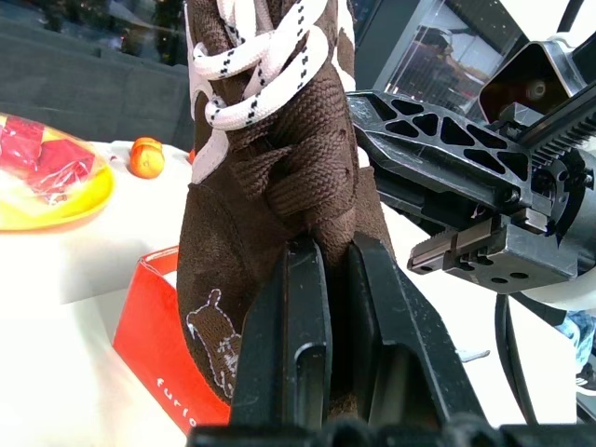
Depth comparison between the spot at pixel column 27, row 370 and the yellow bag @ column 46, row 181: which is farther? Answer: yellow bag @ column 46, row 181
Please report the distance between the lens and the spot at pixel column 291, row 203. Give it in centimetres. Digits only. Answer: 8.4
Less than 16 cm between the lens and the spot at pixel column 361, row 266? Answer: yes
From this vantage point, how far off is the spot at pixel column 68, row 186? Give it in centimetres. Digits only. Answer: 36.1
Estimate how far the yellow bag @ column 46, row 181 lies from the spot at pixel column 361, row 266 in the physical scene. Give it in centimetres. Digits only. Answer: 37.7
